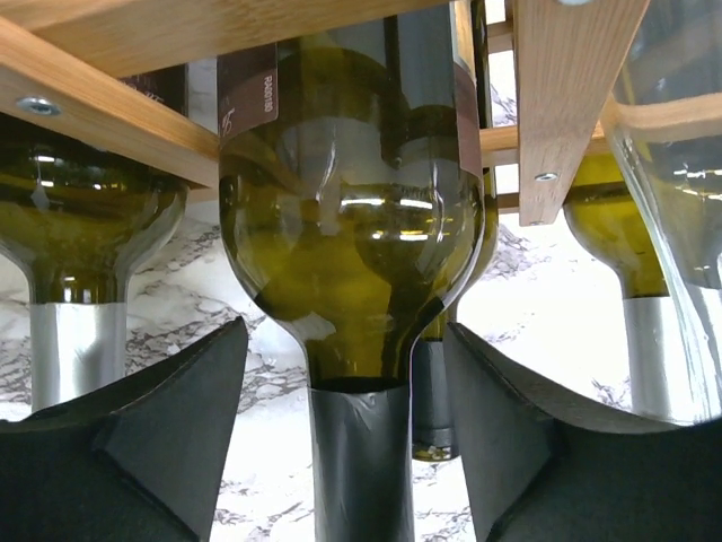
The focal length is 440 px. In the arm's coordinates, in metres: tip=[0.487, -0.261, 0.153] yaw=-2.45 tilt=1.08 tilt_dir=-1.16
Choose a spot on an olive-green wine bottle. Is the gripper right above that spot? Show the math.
Olive-green wine bottle: pixel (602, 215)
Where the gripper would land: (344, 332)
Offset right in the picture ≈ 0.115 m
Offset up in the picture ≈ 0.051 m
Picture right, in the arm's axes = (cos(yaw), sin(yaw)) = (cos(-2.45), sin(-2.45)) = (-0.770, -0.638)
Picture up, in the arm's axes = (-sin(yaw), cos(yaw)) = (0.638, -0.770)
Move = offset right × picture right + offset up × picture up = 0.115 × (-0.770, -0.638) + 0.051 × (0.638, -0.770) = (-0.056, -0.113) m
Target = tip + move = (0.487, -0.261) + (-0.056, -0.113) = (0.431, -0.374) m
Distance to move = √((-0.056)² + (-0.113)²) = 0.126 m
Lined up (within 0.02 m)? 0.126 ≥ 0.02, so no
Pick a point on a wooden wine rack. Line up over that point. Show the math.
Wooden wine rack: pixel (65, 50)
Where the gripper would land: (344, 332)
Offset right in the picture ≈ -0.078 m
Offset up in the picture ≈ 0.053 m
Picture right, in the arm's axes = (cos(yaw), sin(yaw)) = (cos(-2.45), sin(-2.45)) = (-0.770, -0.638)
Picture up, in the arm's axes = (-sin(yaw), cos(yaw)) = (0.638, -0.770)
Move = offset right × picture right + offset up × picture up = -0.078 × (-0.770, -0.638) + 0.053 × (0.638, -0.770) = (0.094, 0.009) m
Target = tip + move = (0.487, -0.261) + (0.094, 0.009) = (0.581, -0.252) m
Distance to move = √(0.094² + 0.009²) = 0.094 m
Already lined up (within 0.02 m)? 0.094 ≥ 0.02, so no
